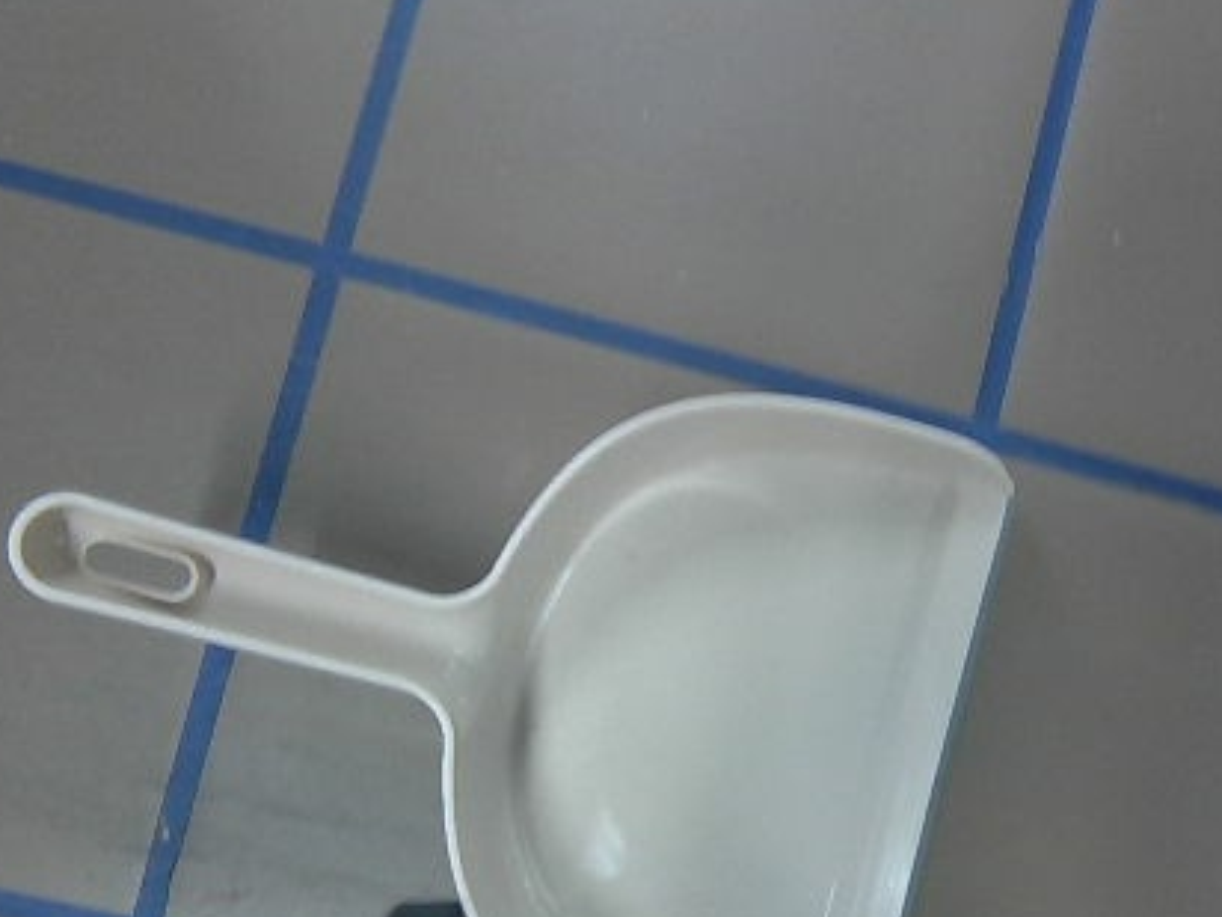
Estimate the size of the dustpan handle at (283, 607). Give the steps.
Physical size ≈ 13.7 cm
Endpoints: (10, 532), (453, 654)
Apparent size = √((453 − 10)² + (654 − 532)²) = 459 px
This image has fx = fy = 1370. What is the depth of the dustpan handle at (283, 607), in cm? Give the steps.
Depth = focal length × physical size ÷ apparent size = 1370 × 13.7 ÷ 459 = 40.9 cm
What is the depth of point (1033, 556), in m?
0.50
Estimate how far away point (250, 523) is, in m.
0.48
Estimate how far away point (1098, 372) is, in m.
0.51
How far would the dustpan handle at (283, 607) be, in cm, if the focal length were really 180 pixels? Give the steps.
Depth = focal length × physical size ÷ apparent size = 180 × 13.7 ÷ 459 = 5.4 cm
